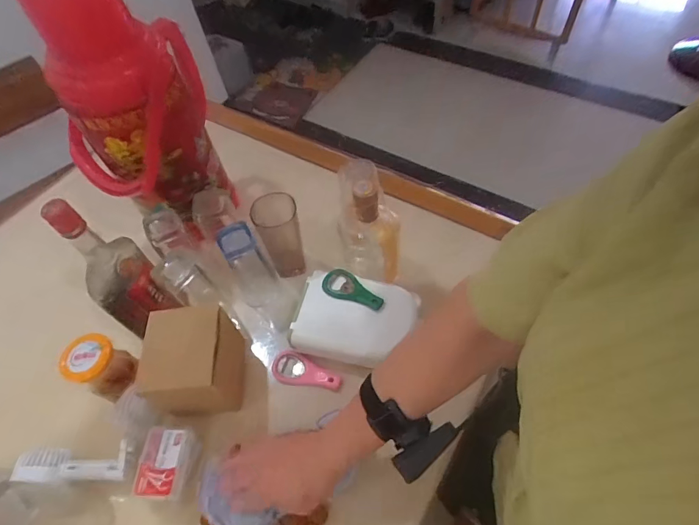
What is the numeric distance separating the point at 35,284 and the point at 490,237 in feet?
2.912

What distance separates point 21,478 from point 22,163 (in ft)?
3.861

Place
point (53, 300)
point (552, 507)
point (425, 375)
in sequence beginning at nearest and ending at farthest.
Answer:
point (552, 507)
point (425, 375)
point (53, 300)

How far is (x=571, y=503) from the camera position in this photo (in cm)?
24.6

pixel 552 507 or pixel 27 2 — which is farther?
pixel 27 2

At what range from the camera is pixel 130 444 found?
530 millimetres

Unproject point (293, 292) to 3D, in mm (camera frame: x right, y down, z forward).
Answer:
(-91, 49, 668)

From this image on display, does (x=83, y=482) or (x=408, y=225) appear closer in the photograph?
(x=83, y=482)

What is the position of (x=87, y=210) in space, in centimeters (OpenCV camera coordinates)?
(-54.0, -10.6, 84.7)

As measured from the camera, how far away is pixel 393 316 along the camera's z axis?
574mm

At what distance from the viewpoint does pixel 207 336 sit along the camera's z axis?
505 mm

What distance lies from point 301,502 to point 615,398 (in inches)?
13.03

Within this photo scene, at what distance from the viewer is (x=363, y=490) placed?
0.491 m

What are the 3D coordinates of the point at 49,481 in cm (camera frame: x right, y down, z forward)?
(-35.0, 25.5, 47.9)

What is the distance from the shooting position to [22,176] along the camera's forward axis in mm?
1298

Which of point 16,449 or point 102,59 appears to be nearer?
point 102,59

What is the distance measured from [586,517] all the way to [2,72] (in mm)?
1531

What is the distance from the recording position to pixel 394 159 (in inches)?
73.92

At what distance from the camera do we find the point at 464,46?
7.763ft

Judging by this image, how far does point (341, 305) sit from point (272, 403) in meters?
0.166

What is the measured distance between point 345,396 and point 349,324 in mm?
97

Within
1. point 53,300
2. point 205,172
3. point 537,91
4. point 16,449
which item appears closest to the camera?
point 205,172

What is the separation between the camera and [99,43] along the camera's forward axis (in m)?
0.478
